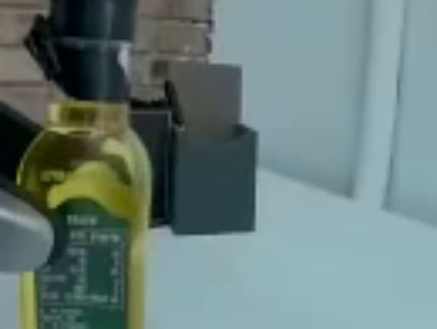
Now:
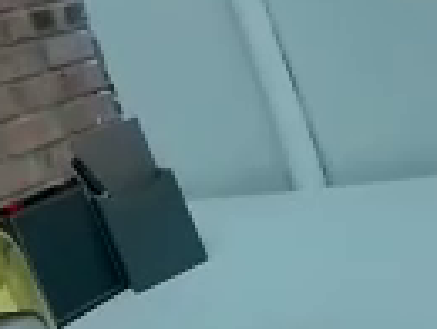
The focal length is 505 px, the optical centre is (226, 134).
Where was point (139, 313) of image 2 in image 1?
[173, 256]
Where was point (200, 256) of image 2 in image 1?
[247, 225]
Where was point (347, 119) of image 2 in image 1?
[433, 155]
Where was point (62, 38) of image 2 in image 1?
out of view
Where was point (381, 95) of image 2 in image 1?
out of view
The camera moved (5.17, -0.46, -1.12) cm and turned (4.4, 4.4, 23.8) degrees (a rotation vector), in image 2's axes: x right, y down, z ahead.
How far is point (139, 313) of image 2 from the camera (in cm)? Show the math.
Same point in image 1: (173, 256)
Lens distortion: too large to triangulate
Depth by eye ≈ 42.2 cm
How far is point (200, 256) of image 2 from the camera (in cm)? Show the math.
Same point in image 1: (247, 225)
Lens distortion: small
Without the rotation = (247, 225) rotated by (-4.4, -4.4, -23.8) degrees = (253, 256)
Parallax in x = 253 − 200 = 53 px
Pixels from centre = 253 − 226 = 27 px
Depth = (focal length × move right − pixels from centre × move ahead) / parallax = (505 × 5.17 − 27 × (-1.12)) / 53 = (2610.85 − (-30.24)) / 53 = 2641.09 / 53 = 49.8 cm
